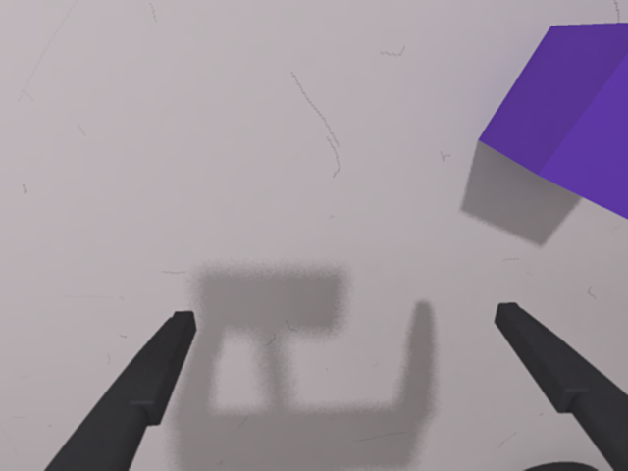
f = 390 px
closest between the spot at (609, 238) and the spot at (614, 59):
The spot at (614, 59).
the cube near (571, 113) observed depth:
12.2 cm.
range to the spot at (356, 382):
23.7 cm.
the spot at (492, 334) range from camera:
22.2 cm.
